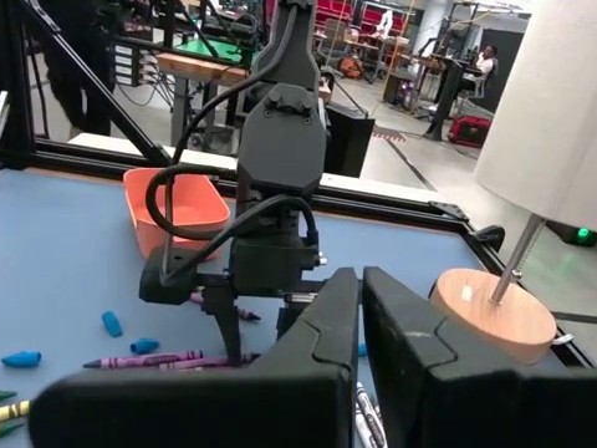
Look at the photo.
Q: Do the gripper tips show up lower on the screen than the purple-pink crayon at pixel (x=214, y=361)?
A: nope
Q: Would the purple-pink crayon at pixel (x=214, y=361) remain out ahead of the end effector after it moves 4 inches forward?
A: yep
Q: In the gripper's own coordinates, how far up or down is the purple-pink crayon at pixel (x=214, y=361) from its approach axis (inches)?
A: 7.1 inches down
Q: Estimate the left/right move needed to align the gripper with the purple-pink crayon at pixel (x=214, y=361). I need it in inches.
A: 4.0 inches left
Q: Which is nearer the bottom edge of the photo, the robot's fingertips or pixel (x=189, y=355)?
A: pixel (x=189, y=355)
